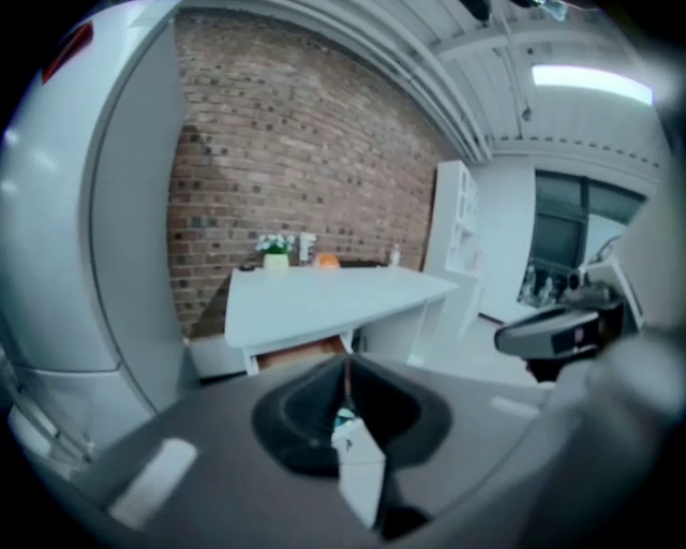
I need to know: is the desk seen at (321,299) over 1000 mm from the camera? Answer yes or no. no
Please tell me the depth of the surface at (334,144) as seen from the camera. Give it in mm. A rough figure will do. approx. 828 mm
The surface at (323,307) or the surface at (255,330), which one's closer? the surface at (255,330)
